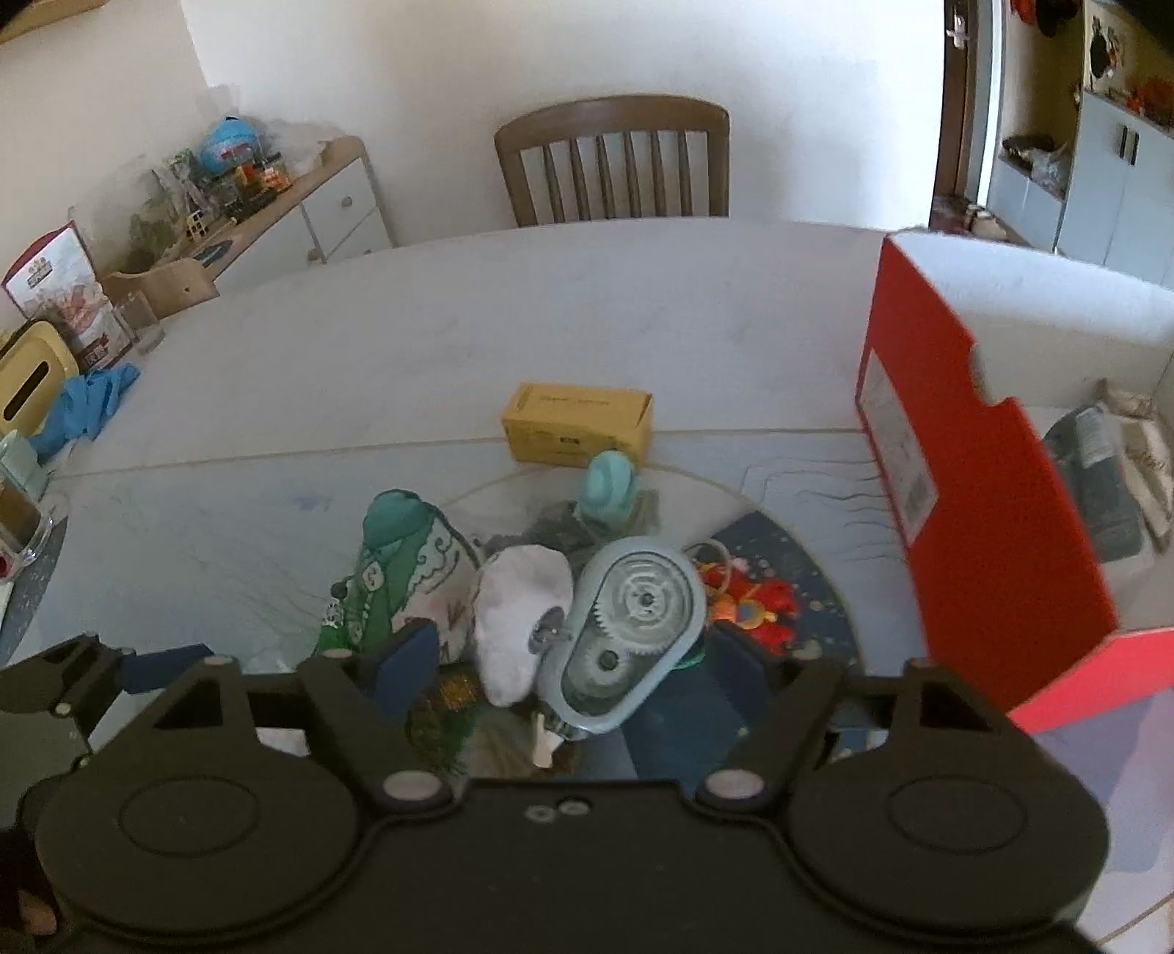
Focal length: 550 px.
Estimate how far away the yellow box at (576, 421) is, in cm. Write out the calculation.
Actual span ≈ 4.2 cm
Endpoints: (573, 466), (579, 386)
Span in pixels = √((579 - 573)² + (466 - 386)²) = 80 px
Depth = focal length · actual span / span in pixels = 550 · 4.2 / 80 = 28.9 cm
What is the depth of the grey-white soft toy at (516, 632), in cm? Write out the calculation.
Actual span ≈ 5.7 cm
Endpoints: (500, 707), (535, 545)
Span in pixels = √((535 - 500)² + (707 - 545)²) = 166 px
Depth = focal length · actual span / span in pixels = 550 · 5.7 / 166 = 18.9 cm
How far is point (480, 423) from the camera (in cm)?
32.8
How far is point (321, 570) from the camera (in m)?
0.274
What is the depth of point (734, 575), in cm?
22.4
